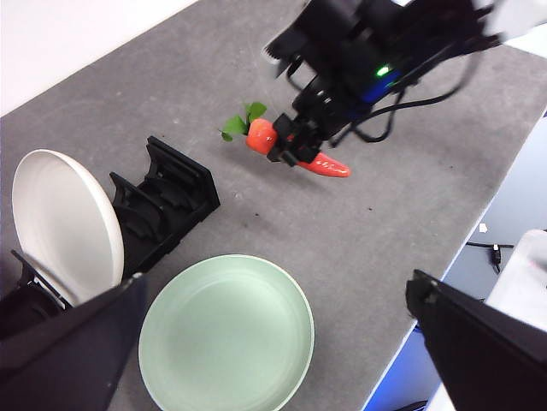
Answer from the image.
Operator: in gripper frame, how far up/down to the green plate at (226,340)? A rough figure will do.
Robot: 24 centimetres down
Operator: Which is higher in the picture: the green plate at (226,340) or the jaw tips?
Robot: The jaw tips
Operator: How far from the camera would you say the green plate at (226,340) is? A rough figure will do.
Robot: 46 centimetres
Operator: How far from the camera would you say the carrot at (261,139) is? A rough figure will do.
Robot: 49 centimetres
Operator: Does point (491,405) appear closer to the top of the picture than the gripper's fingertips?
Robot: No
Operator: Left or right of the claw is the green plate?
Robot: Left
